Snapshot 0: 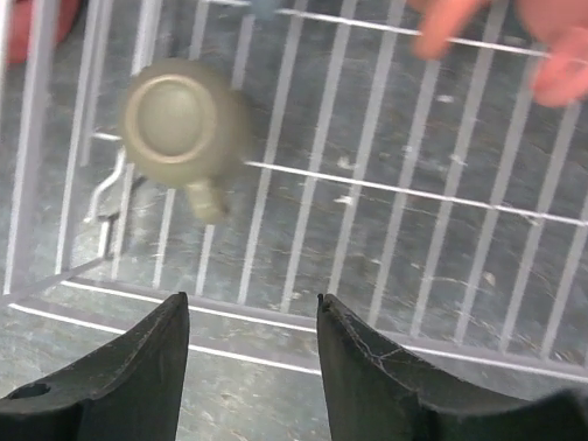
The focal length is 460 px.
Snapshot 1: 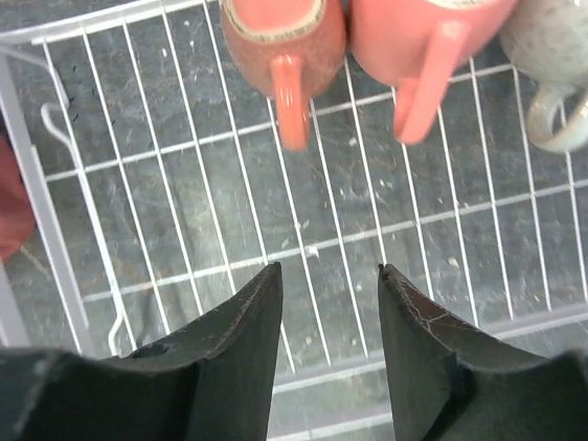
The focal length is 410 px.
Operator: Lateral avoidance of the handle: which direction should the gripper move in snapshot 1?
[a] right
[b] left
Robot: b
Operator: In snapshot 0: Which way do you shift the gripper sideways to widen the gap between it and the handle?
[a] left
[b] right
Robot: a
